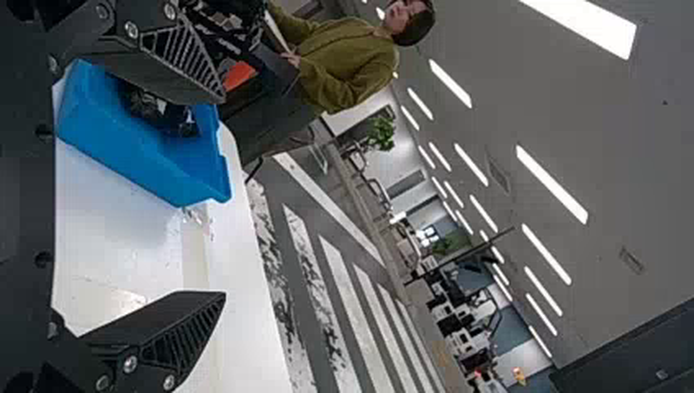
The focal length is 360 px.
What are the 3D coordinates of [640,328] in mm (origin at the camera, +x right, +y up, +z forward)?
(1077, -499, 1318)

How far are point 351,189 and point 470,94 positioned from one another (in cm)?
244.4

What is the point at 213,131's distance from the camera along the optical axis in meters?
0.65

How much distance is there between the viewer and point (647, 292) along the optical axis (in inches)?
145.77

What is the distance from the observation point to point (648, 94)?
230.1cm

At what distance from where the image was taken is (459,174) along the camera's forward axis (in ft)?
21.69

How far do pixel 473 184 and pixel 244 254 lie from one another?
651.1 centimetres

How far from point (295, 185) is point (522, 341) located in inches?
245.10

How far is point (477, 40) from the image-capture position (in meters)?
4.27

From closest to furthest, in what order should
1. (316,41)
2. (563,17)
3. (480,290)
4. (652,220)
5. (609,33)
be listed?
(316,41) → (609,33) → (563,17) → (652,220) → (480,290)

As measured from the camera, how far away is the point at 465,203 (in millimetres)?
6631

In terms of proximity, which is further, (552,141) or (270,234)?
(552,141)

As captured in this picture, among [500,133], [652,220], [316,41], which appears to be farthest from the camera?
[500,133]

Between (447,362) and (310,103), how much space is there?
6.28 meters

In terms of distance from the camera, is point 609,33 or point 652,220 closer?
point 609,33

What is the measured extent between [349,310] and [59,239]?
11.121 ft

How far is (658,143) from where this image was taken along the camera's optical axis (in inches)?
96.33

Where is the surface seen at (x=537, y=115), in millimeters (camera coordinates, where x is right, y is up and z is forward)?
(2020, 868, 3860)

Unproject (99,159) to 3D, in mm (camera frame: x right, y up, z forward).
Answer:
(-308, 43, 429)

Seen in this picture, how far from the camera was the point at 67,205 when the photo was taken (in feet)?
1.20

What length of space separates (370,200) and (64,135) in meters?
5.92

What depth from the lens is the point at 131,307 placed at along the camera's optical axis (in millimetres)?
368

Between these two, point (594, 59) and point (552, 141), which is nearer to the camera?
point (594, 59)
